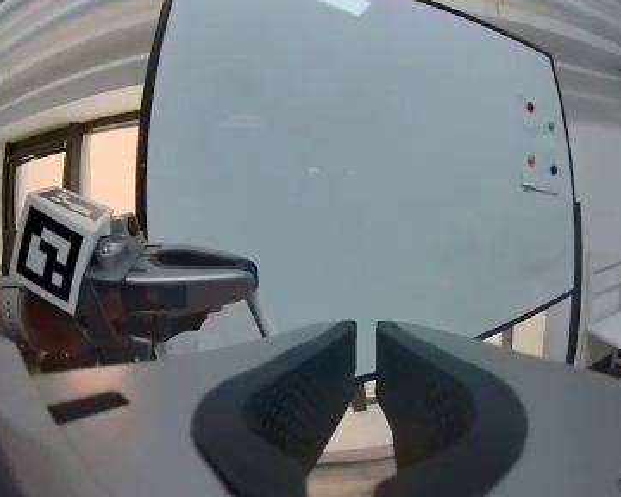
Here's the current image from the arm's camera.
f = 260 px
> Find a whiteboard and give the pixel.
column 354, row 182
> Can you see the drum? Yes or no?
no
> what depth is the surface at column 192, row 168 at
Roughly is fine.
42 centimeters
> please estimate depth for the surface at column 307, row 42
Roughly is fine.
42 centimeters
